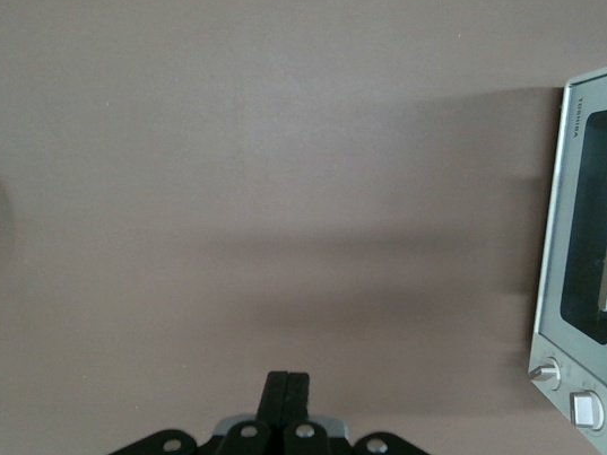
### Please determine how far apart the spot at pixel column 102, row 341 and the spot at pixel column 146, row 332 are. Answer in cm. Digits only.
5.9

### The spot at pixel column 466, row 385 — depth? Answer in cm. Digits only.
56.8

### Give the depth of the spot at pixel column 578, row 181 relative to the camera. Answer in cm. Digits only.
45.2

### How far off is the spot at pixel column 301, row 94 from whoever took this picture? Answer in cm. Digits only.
51.8

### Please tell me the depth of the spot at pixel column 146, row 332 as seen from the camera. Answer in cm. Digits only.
56.6

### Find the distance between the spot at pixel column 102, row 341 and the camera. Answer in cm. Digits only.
56.9

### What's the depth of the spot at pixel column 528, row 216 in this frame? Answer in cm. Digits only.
53.1

